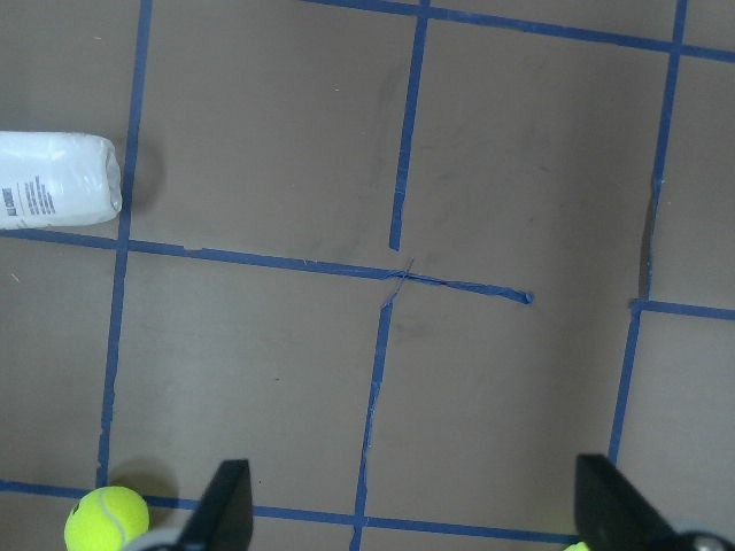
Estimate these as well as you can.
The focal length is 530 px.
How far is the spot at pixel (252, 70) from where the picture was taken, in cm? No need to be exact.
47 cm.
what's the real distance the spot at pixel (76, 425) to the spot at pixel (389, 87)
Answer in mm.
425 mm.
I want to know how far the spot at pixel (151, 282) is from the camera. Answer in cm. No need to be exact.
49 cm.
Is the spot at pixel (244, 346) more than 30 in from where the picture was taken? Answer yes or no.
No.
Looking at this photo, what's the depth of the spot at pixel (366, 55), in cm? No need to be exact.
48 cm.
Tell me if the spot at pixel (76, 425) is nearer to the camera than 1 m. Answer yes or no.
Yes.
